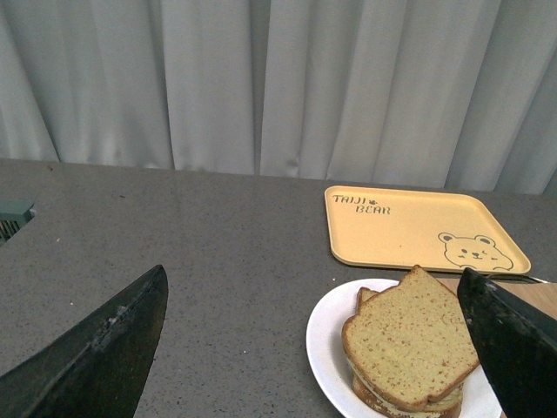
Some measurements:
Q: From the wrist camera's view, if the gripper slides left, is it moving toward or away from the slice seen at (409, 347)?
1: toward
2: away from
A: 2
Q: Which half of the picture would contain the slice seen at (409, 347), left or right, after a flip that keeps the left and right edges where they are?
1: right
2: left
A: 1
